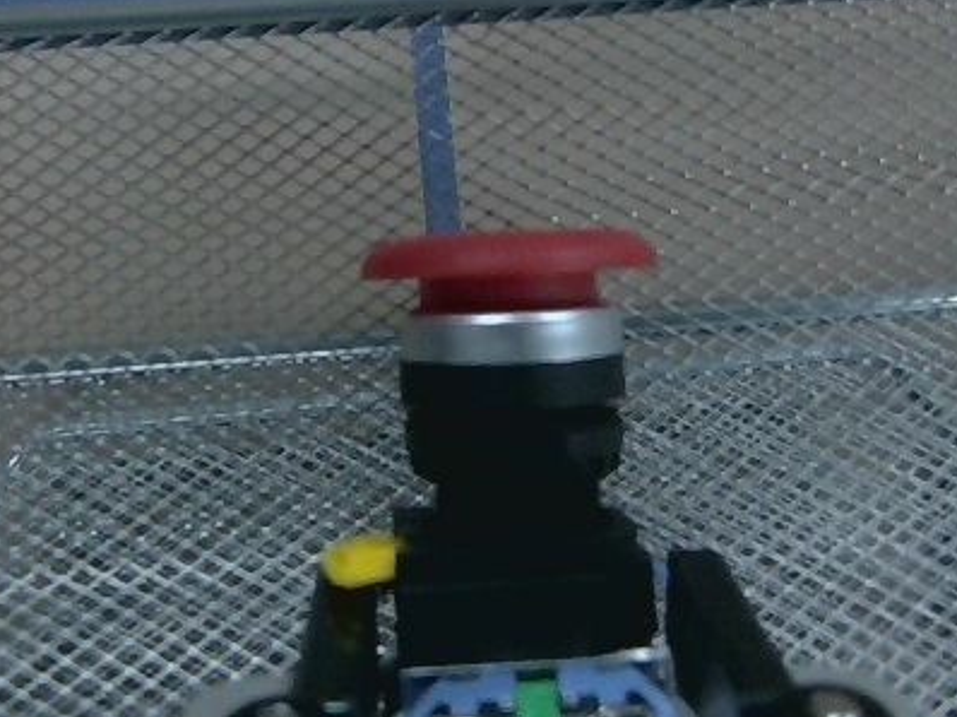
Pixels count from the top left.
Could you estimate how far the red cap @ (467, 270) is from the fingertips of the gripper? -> I estimate 0.052 m.
